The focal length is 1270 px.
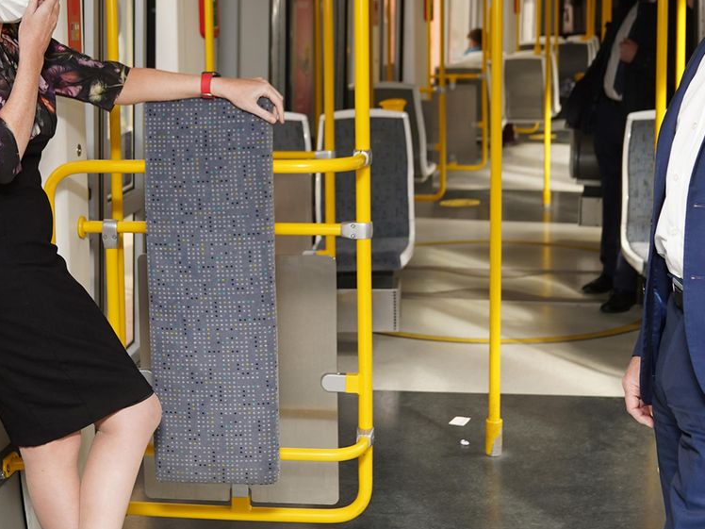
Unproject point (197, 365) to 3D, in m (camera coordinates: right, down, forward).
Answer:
(-0.44, 0.28, 3.58)

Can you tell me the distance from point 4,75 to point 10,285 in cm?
47

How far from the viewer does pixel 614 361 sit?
6.11 meters

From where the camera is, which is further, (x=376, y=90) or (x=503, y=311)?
(x=376, y=90)

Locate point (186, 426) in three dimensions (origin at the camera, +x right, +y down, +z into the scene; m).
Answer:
(-0.47, 0.45, 3.61)

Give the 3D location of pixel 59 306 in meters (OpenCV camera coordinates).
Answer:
(-0.66, 0.10, 2.88)

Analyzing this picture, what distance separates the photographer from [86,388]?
9.61 feet

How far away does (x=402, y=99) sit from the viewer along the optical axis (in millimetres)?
9654

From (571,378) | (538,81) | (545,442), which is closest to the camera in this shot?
(545,442)

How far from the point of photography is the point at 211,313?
3.54m

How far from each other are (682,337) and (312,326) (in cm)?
185

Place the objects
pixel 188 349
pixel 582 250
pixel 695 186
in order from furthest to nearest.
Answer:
pixel 582 250 > pixel 188 349 > pixel 695 186

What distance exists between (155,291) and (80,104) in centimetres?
123

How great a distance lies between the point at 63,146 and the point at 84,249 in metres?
0.37

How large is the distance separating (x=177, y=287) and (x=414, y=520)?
117 centimetres

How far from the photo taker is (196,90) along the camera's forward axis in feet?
10.8

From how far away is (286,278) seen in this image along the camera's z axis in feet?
12.9

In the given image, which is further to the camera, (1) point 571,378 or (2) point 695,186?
(1) point 571,378

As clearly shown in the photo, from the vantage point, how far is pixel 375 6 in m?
13.3

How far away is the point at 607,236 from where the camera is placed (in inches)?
288

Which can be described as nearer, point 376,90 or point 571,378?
point 571,378

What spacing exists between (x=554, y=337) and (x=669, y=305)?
13.9ft

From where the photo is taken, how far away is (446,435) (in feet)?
16.4
